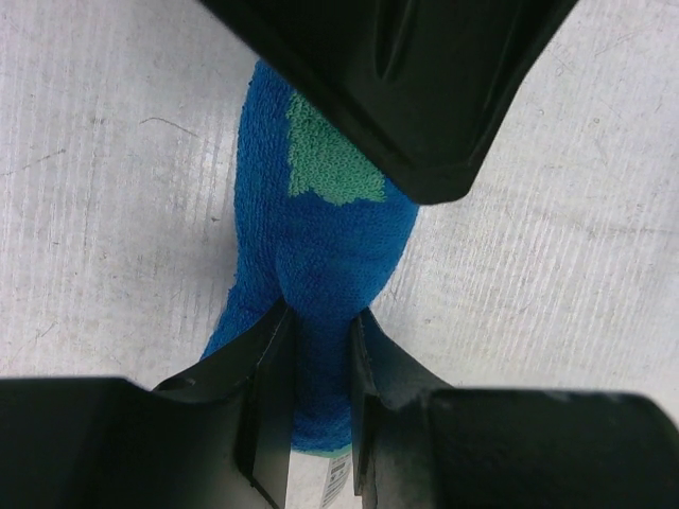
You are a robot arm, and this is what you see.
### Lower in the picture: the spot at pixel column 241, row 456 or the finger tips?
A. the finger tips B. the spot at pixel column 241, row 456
B.

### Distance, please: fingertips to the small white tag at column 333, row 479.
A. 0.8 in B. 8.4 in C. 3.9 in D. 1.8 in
C.

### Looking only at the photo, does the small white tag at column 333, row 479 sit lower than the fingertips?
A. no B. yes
B.

